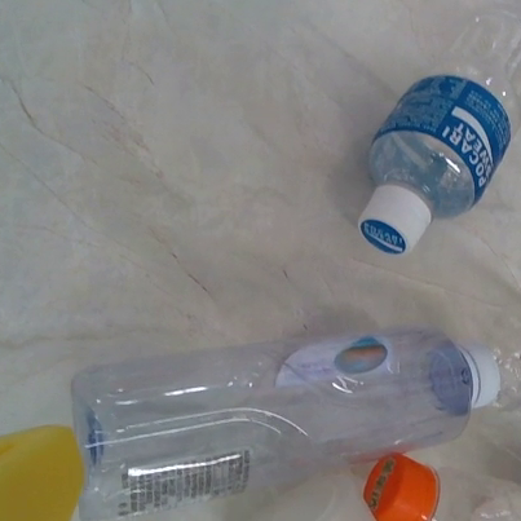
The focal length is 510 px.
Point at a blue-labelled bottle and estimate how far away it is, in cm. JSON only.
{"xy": [438, 148], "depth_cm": 23.8}
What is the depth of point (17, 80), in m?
0.223
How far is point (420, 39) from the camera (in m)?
0.335
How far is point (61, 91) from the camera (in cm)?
23.0
